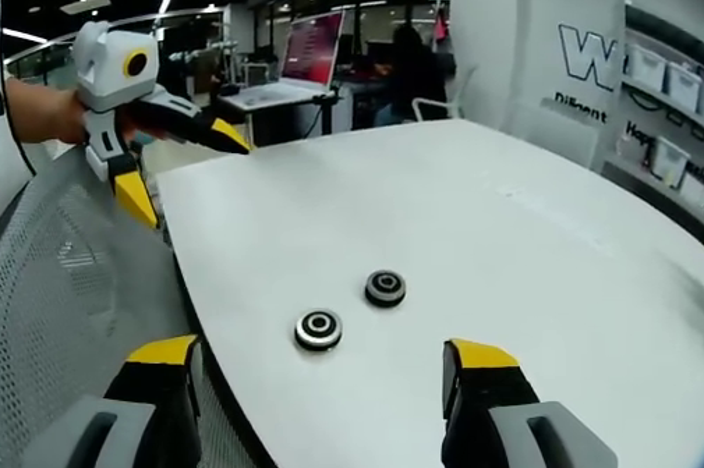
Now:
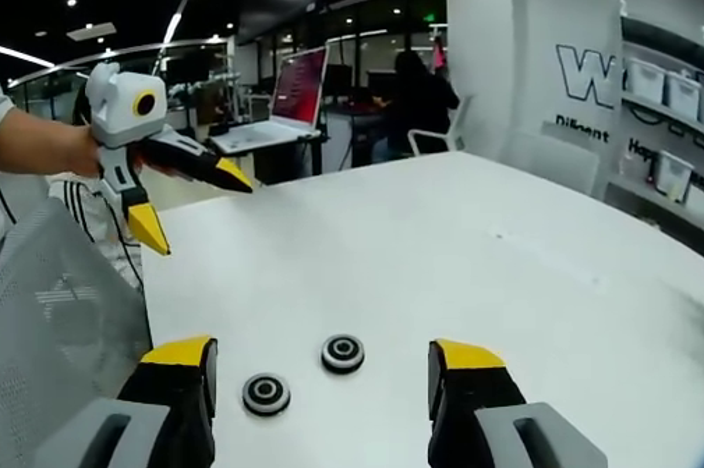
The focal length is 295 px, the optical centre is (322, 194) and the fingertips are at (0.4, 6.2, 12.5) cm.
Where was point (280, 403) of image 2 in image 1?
[333, 336]
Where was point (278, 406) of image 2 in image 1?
[331, 339]
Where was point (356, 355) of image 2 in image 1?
[398, 289]
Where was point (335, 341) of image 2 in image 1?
[378, 276]
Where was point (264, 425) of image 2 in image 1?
[315, 364]
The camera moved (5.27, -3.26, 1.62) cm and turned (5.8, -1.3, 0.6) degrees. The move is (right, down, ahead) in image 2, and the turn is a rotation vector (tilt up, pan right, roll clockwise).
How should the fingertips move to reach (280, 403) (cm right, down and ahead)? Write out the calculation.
Match in image 1: (333, 336)
Lens distortion: too large to triangulate
Depth: about 20.5 cm
Right of the camera: about -3.6 cm
Down from the camera: about 17.8 cm
Offset = (right, down, depth) - fingertips = (-3.6, 17.8, 20.5) - (0.4, 6.2, 12.5) = (-4.0, 11.6, 8.0) cm
Would the fingertips close on that exact spot? no
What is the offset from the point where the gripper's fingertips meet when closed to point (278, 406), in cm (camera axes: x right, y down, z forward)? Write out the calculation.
Match in image 1: (331, 339)
Lens distortion: too large to triangulate
Depth: about 20.2 cm
Right of the camera: about -3.7 cm
Down from the camera: about 17.9 cm
Offset = (right, down, depth) - fingertips = (-3.7, 17.9, 20.2) - (0.4, 6.2, 12.5) = (-4.1, 11.7, 7.7) cm
Would the fingertips close on that exact spot? no
